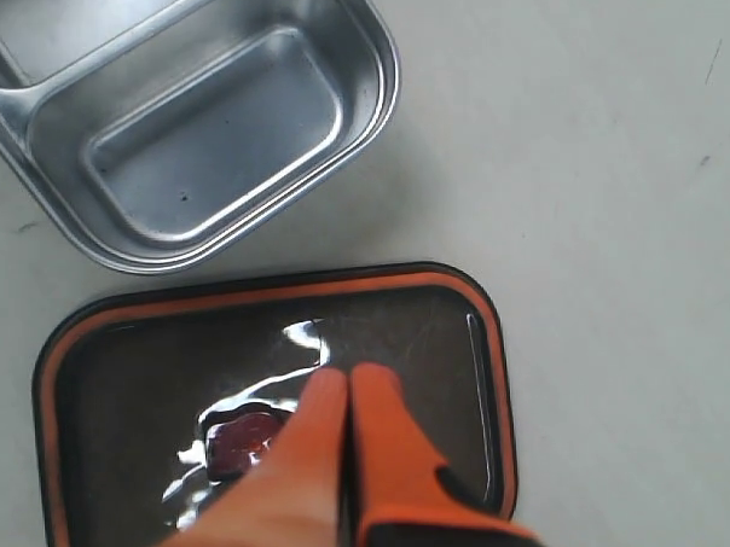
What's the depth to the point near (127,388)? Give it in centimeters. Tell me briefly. About 28.1 centimeters.
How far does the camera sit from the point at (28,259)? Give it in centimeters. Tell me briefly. The camera is 27.5 centimeters from the point at (28,259).
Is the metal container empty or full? The compartment of the metal container that is mostly in view appears empty.
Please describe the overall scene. A silver metal container with a divider and a dark, rounded rectangular object with an orange border rest on a pale surface. A small reddish item, surrounded by shiny reflections, is visible within the dark object. Blurry orange gripper fingers extend into view from the bottom edge.
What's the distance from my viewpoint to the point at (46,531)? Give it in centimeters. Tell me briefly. The point at (46,531) sits about 27.1 centimeters away.
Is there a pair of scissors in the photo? No, there is not.
